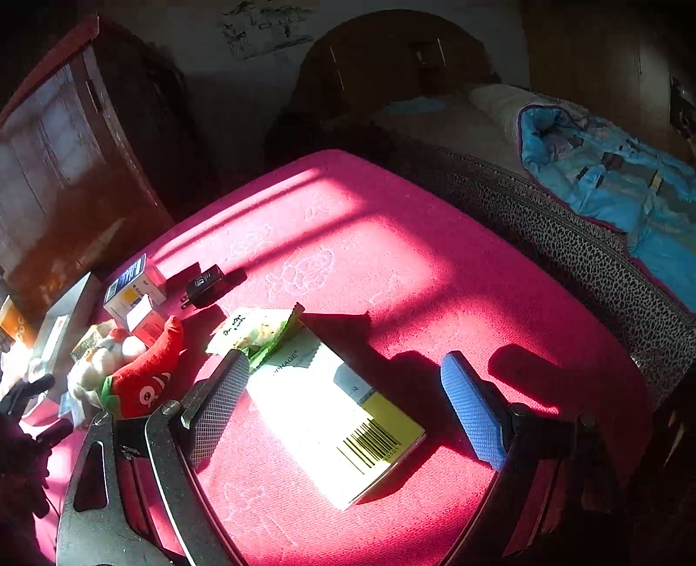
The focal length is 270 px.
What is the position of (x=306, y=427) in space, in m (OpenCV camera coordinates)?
(-0.020, 0.074, 0.125)

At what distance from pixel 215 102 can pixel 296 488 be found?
5.982ft

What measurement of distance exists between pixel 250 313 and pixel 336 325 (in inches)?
2.52

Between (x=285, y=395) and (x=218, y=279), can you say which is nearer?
(x=285, y=395)

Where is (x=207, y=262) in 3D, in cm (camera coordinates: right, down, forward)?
(-17.5, -2.8, 30.9)

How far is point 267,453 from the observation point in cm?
13.9

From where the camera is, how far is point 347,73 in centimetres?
130.3

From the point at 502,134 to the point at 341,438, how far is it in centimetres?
123.8

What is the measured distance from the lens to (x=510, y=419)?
0.06 meters

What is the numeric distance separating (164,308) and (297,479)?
0.26 m

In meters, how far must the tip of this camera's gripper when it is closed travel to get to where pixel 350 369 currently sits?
0.01

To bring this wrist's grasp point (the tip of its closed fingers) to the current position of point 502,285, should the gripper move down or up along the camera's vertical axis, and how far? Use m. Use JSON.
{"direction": "up", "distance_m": 0.036}

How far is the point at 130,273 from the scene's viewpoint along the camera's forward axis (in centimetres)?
25.7

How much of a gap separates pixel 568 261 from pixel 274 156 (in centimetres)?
153.5

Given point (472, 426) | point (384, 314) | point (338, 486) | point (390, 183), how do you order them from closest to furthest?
point (472, 426), point (338, 486), point (384, 314), point (390, 183)

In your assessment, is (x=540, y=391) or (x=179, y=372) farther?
(x=179, y=372)

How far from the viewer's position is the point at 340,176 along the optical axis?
1.183 ft

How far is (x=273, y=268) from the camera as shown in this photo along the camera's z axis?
260 mm

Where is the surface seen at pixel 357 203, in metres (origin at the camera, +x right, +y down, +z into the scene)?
(0.014, -0.092, 0.297)

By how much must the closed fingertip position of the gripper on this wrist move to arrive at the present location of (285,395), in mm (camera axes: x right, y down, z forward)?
(-35, 26, 12)

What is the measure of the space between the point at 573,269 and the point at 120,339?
1.01 metres

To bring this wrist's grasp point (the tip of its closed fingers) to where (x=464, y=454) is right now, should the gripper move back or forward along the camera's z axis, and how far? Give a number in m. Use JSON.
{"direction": "back", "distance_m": 0.018}

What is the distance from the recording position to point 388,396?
147mm

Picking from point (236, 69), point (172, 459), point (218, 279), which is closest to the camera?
point (172, 459)

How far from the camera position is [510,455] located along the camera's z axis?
0.05m

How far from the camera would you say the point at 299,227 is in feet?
0.97

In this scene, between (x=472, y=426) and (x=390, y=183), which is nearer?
(x=472, y=426)
